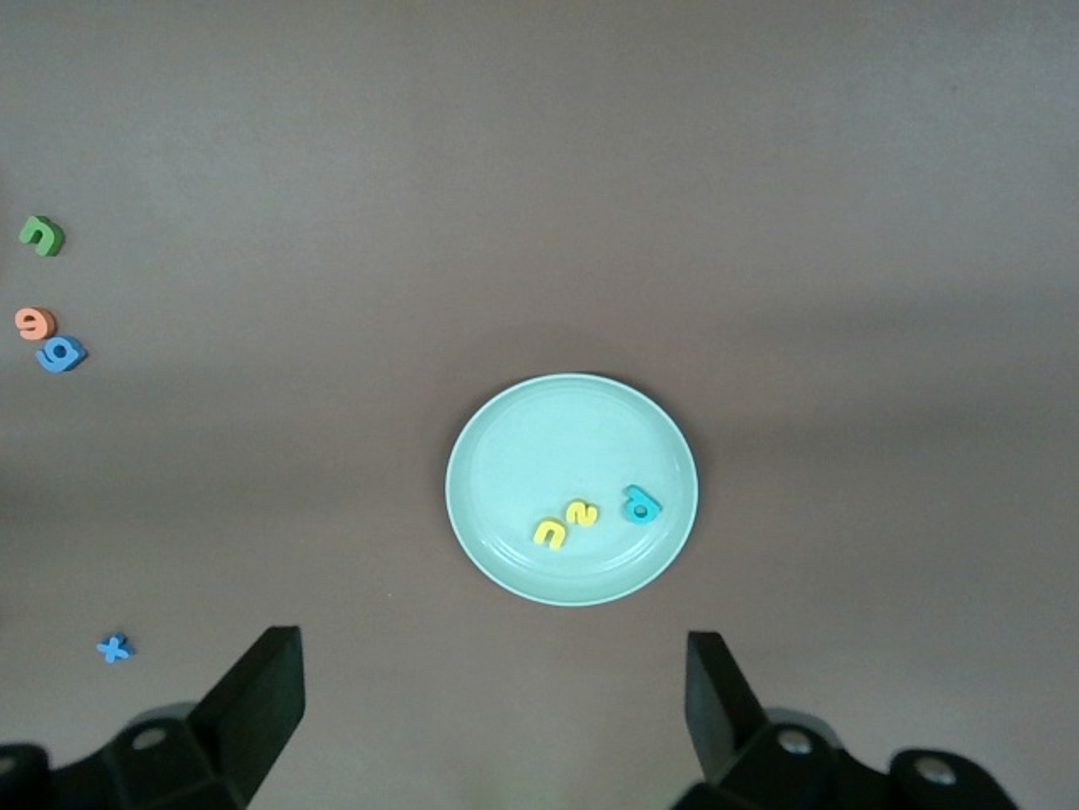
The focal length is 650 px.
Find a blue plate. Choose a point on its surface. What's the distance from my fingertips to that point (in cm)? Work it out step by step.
Where the fingertips would meet: at (500, 645), depth ≈ 16.4 cm
Blue plate: at (560, 439), depth ≈ 52.2 cm
Forward = object depth − fingertip depth = 52.2 − 16.4 = 35.8 cm
Right of the fingertips ≈ 2.4 cm
Down from the fingertips ≈ -3.4 cm
Distance = √(forward² + right² + down²) = √(35.8² + 2.4² + (-3.4)²) = 36.0 cm
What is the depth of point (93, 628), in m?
0.603
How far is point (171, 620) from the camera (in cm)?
59.7
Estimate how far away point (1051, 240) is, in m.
0.463
